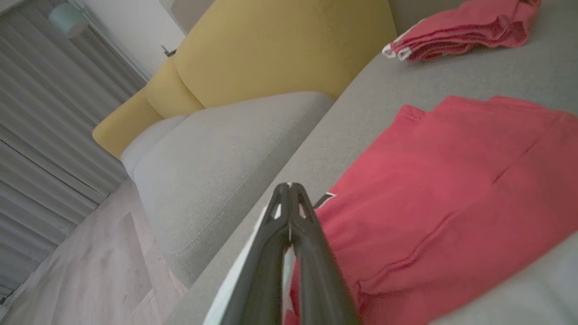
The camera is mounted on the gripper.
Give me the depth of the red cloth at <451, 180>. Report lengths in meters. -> About 0.133 meters.
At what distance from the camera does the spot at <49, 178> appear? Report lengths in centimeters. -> About 237.9 centimeters.
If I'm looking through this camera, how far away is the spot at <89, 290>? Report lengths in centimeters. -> Approximately 124.0 centimeters.
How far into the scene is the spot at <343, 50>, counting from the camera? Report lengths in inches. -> Close to 21.9 inches.
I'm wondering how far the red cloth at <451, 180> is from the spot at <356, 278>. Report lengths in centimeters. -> Estimated: 8.4 centimeters.
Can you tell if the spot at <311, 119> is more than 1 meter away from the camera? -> no
